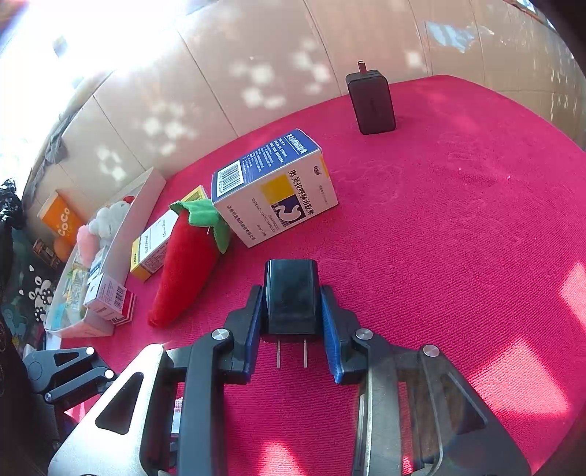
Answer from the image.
Give the 3D distance separating point 156,285 and point 280,309.
Approximately 0.162 m.
How much further from the lens than point 280,363 is point 241,112?
Approximately 0.222 m.
Distance from camera: which is greater, point 156,285 or point 336,288?
Point 156,285.
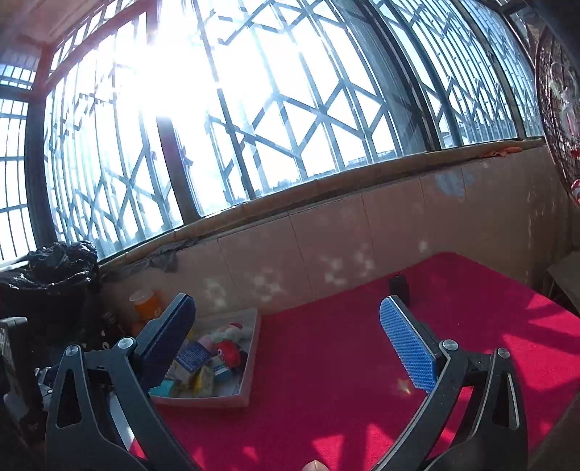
Give the 3D distance separating point 323,181 and point 261,234.
Approximately 0.220 m.
How much further from the lens than point 330,411 is point 261,234?
Approximately 0.312 m.
Distance from camera: which is greater, point 117,118 or point 354,342?
Point 117,118.
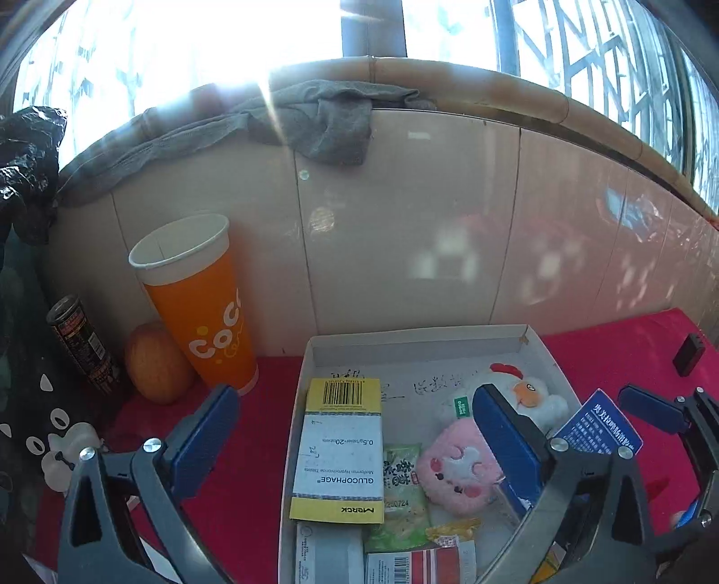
Give the 3D distance separating point 343,390 and point 288,425.
Approximately 0.076 m.
Distance from camera: which is greater, point 375,491 or point 492,426?
Point 375,491.
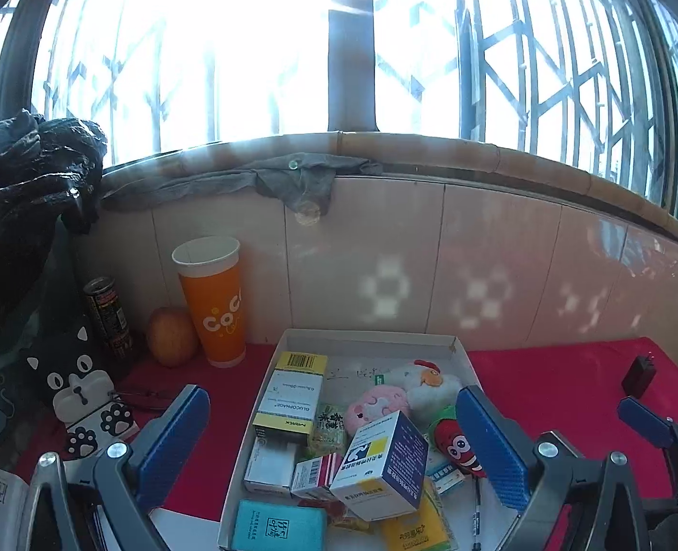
Give the 3D distance separating point 86,294 and point 498,169.
Approximately 0.606 m.
Distance from camera: which is greater, point 213,437 or point 284,240?
Point 284,240.
